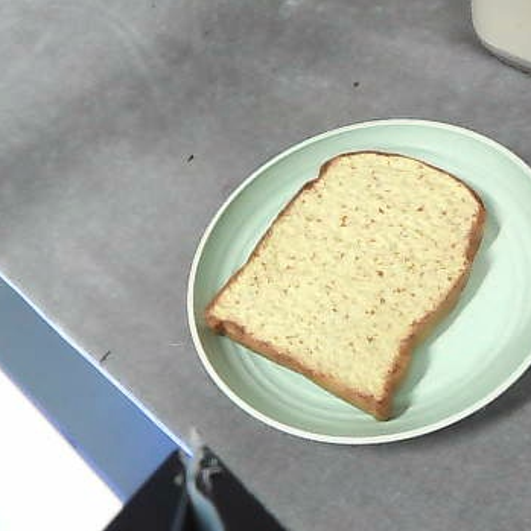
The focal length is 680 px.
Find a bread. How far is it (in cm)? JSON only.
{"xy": [361, 263], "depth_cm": 37.2}
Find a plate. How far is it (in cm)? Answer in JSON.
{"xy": [501, 324], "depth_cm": 34.9}
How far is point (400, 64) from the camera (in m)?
0.453
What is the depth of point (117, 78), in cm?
55.4
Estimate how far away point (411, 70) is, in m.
0.447
